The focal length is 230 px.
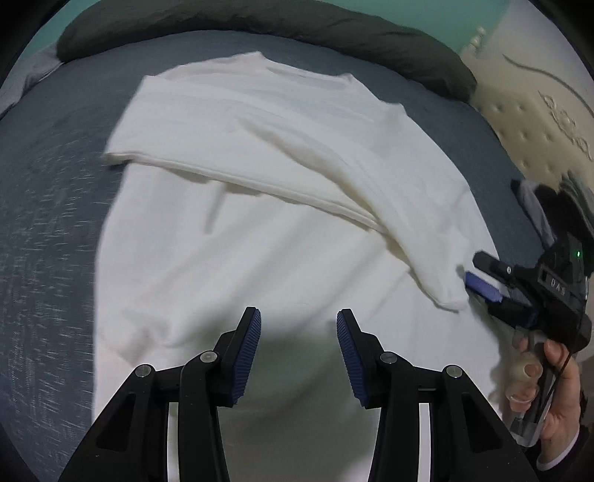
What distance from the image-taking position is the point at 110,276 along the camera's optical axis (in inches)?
4.18

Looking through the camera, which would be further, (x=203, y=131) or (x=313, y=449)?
(x=203, y=131)

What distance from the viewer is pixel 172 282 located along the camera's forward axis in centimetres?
11.5

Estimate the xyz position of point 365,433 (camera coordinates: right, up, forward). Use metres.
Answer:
(0.042, -0.111, 0.107)

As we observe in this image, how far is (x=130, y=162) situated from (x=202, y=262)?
0.12m

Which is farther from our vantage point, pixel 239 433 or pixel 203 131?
pixel 203 131

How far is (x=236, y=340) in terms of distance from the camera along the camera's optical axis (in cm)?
8.9

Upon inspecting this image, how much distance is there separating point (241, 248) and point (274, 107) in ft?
0.56

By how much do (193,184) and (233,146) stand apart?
45 millimetres

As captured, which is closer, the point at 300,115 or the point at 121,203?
the point at 121,203

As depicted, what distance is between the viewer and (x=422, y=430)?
0.363 ft

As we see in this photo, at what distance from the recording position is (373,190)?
18.2 cm

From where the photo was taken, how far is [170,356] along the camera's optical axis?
0.10 m

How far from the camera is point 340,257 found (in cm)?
14.7

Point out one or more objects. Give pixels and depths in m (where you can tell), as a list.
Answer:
- dark grey rolled duvet [260, 22]
- white long-sleeve shirt [260, 252]: 0.135 m
- blue bedspread [47, 221]
- cream headboard [538, 112]

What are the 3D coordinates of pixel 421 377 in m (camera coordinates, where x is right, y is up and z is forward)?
(0.047, -0.047, 0.070)

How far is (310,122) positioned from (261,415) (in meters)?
0.25

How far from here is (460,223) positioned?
0.723ft
